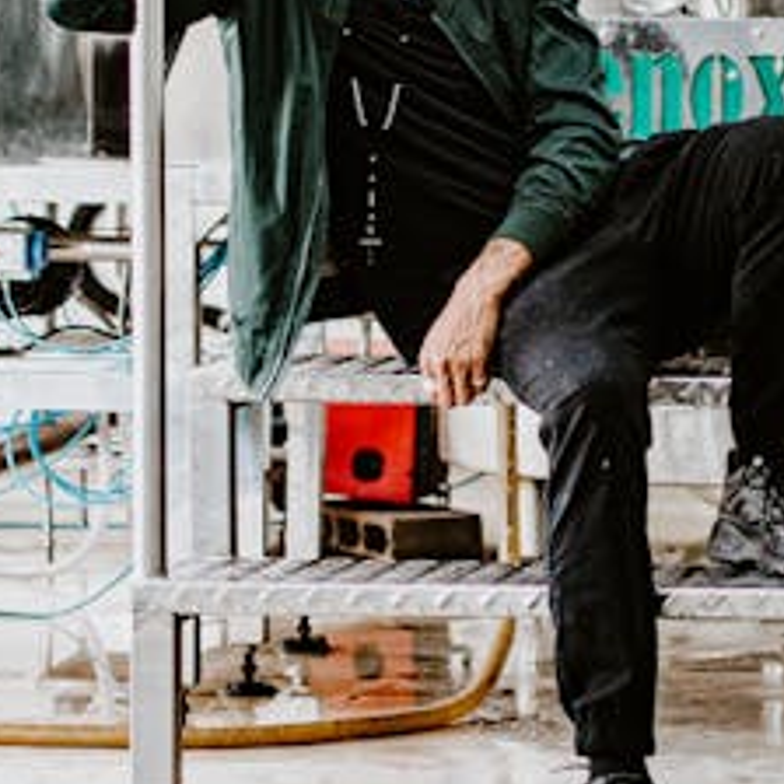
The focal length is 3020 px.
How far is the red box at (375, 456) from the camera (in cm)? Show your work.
Opposite edges: (322, 465), (443, 466)
Real size ≈ 19.7 cm
Size in the image = √((443 − 322)² + (466 − 465)²) = 121 px
Distance = focal length × real size ÷ size in the image = 3020 × 19.7 ÷ 121 = 491.7 cm
